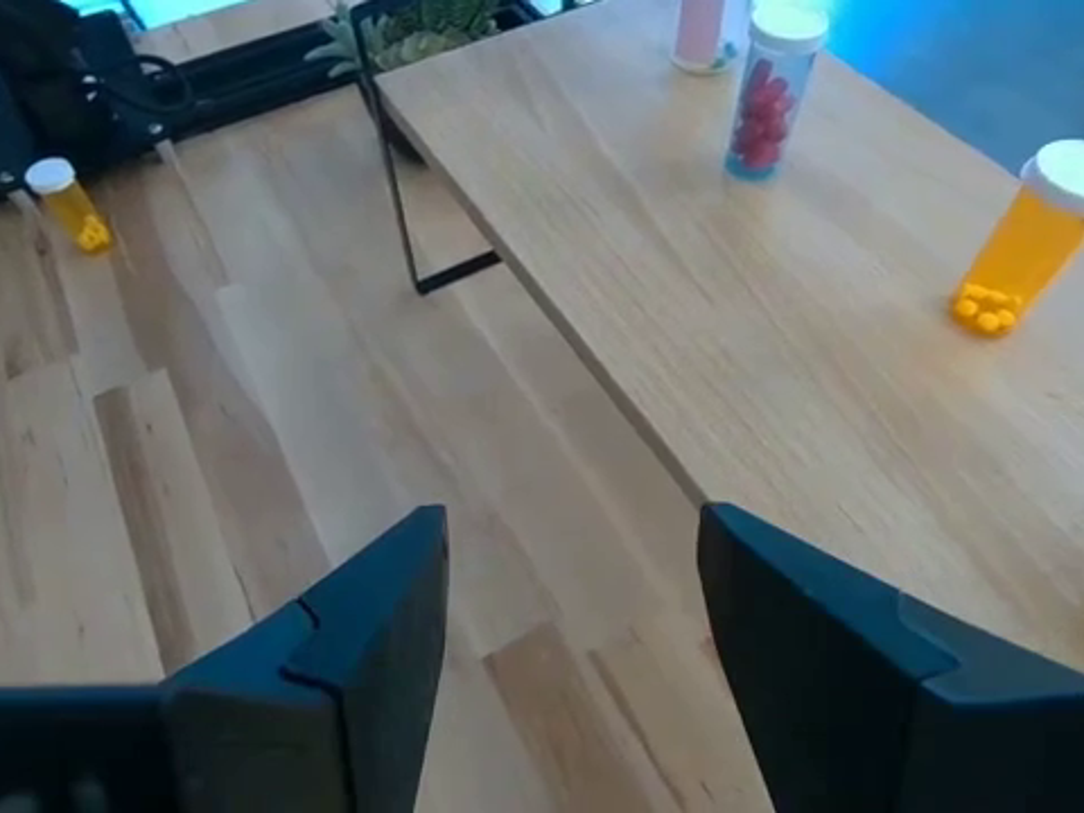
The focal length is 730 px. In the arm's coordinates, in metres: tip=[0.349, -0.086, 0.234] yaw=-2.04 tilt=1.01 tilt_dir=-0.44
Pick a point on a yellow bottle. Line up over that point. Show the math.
Yellow bottle: pixel (1080, 177)
Going straight down, the gripper lands at: (574, 804)
Offset right in the picture ≈ 0.146 m
Offset up in the picture ≈ 0.122 m
Picture right, in the arm's axes = (cos(yaw), sin(yaw)) = (cos(-2.04), sin(-2.04)) = (-0.452, -0.892)
Picture up, in the arm's axes = (-sin(yaw), cos(yaw)) = (0.892, -0.452)
Move = offset right · picture right + offset up · picture up = 0.146 · (-0.452, -0.892) + 0.122 · (0.892, -0.452) = (0.043, -0.185) m
New position = tip + move = (0.349, -0.086) + (0.043, -0.185) = (0.392, -0.271) m
Distance to move = √(0.043² + (-0.185)²) = 0.190 m
Lined up to begin with (within 0.02 m)? 0.190 ≥ 0.02, so no
